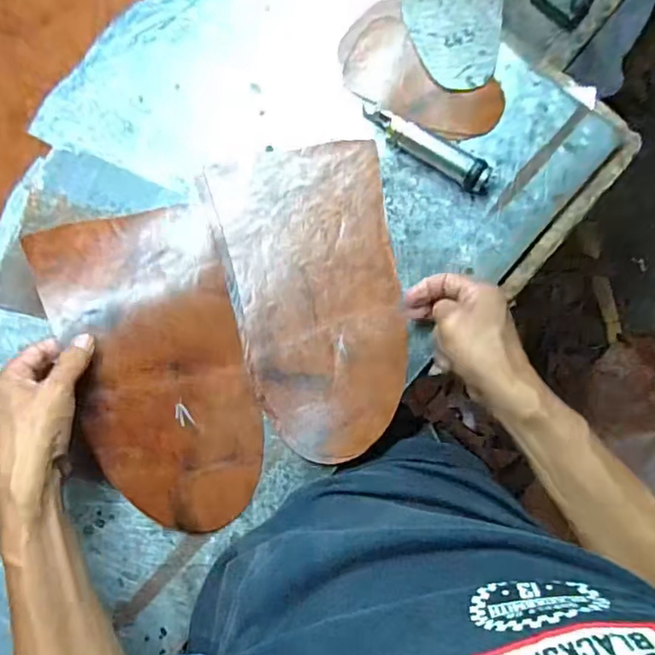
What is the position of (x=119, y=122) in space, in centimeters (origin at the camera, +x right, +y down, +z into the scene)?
(-20.4, -19.6, 56.2)

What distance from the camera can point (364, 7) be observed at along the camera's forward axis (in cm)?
60.5

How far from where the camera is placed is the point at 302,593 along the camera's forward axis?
0.311 metres

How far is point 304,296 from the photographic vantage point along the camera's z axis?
53.2 centimetres

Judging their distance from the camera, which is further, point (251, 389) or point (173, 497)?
point (251, 389)

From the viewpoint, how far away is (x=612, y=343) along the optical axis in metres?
1.494

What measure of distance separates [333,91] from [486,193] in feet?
0.593

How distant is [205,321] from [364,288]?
0.153 m

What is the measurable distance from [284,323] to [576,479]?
279 millimetres

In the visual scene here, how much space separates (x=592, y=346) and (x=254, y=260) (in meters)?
1.191

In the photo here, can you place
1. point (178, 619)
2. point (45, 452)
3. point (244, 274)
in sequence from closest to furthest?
point (45, 452)
point (178, 619)
point (244, 274)

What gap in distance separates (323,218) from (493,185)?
6.62 inches

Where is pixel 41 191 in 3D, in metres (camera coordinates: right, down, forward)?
(-0.270, -0.125, 0.532)

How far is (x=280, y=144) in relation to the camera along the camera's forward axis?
0.569 meters

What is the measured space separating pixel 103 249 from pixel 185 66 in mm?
214

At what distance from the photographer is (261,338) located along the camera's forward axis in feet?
1.700

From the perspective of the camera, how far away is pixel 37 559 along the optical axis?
34.7 cm

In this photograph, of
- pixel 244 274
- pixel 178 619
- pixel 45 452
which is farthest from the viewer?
pixel 244 274

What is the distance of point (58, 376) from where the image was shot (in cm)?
40.6

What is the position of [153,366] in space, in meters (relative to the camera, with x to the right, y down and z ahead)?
(-0.154, 0.036, 0.483)

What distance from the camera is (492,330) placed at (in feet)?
1.392

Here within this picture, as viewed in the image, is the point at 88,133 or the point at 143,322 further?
the point at 88,133
